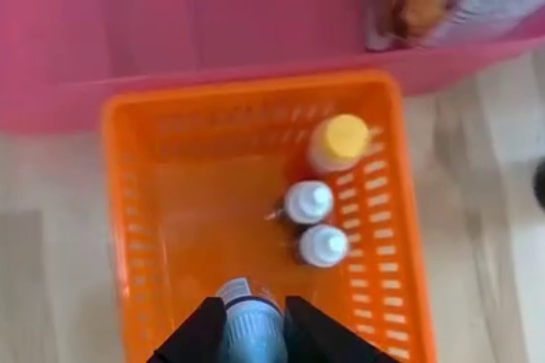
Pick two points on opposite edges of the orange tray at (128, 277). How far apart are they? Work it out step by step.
Physical span: about 11.1 cm
Edge pixels: (116, 253), (416, 222)
Span in the image = sqrt((416 - 116)^2 + (253 - 222)^2) = 302 px
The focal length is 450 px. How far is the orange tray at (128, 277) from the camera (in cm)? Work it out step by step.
Distance = focal length * physical span / span in the image = 450 * 11.1 / 302 = 16.5 cm
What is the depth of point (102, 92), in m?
0.160
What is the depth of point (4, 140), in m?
0.217
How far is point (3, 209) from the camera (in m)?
0.215
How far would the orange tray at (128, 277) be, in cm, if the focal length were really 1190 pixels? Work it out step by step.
Distance = focal length * physical span / span in the image = 1190 * 11.1 / 302 = 43.7 cm
